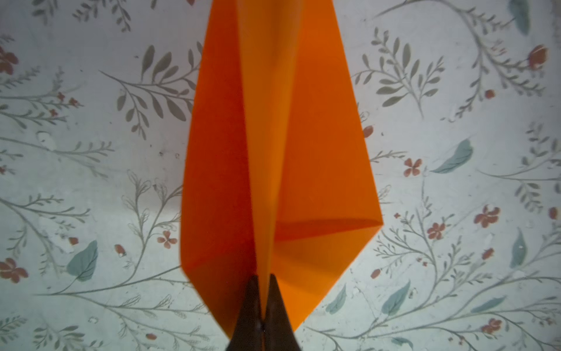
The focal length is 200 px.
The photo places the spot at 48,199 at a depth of twelve centimetres.
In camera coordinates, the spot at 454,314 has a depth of fifteen centimetres.
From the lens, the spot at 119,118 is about eleven centimetres away.
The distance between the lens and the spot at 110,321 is fifteen centimetres.
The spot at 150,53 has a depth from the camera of eleven centimetres.
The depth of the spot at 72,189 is twelve centimetres.
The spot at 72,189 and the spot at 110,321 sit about ten centimetres from each other.
